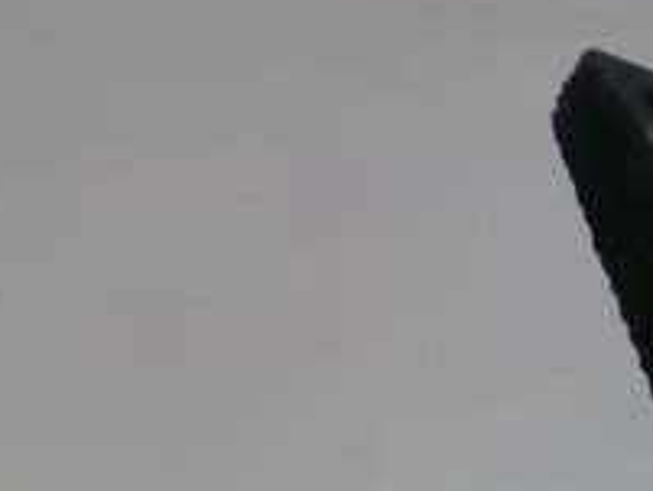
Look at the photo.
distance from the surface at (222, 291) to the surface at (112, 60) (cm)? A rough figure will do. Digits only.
12
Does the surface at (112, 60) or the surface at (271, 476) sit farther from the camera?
surface at (112, 60)
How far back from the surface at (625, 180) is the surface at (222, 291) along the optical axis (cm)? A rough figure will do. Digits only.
20
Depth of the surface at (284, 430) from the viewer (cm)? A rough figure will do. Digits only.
29
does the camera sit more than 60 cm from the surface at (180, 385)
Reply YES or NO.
NO
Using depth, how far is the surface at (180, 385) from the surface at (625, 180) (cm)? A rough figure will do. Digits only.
19
